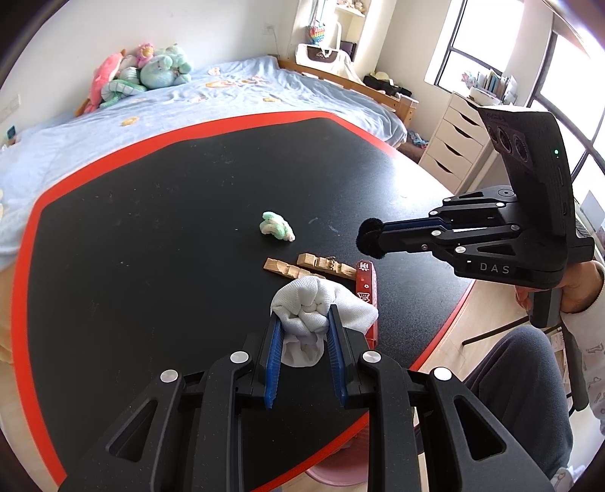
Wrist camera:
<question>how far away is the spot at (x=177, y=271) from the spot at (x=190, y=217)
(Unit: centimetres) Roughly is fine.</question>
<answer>approx 7 cm</answer>
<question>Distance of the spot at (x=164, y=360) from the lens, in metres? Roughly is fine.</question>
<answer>It's 0.14 m away.</answer>
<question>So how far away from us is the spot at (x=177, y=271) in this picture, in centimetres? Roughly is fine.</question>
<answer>Looks like 19 cm.</answer>
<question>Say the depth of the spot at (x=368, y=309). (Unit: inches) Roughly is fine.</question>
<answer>It's about 5 in away.</answer>
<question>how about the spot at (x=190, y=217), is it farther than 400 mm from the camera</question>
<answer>No.</answer>
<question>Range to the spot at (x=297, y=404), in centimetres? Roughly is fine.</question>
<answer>That's 14 cm.</answer>
